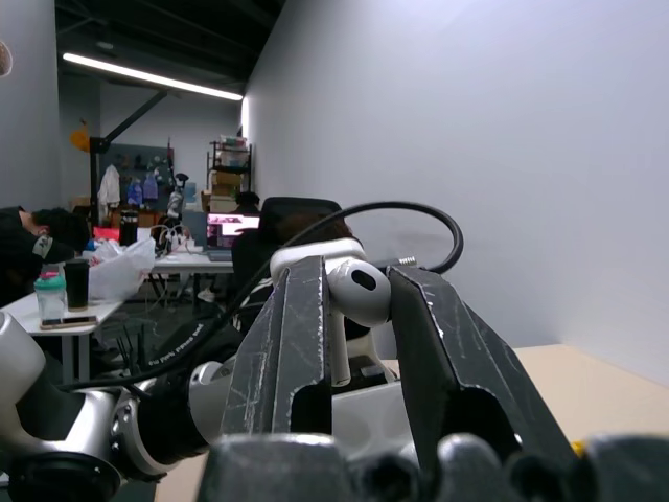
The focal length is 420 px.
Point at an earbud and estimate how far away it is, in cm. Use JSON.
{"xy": [359, 287], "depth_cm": 9.7}
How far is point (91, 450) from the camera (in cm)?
27.0
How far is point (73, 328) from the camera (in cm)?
125.0
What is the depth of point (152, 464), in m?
0.275
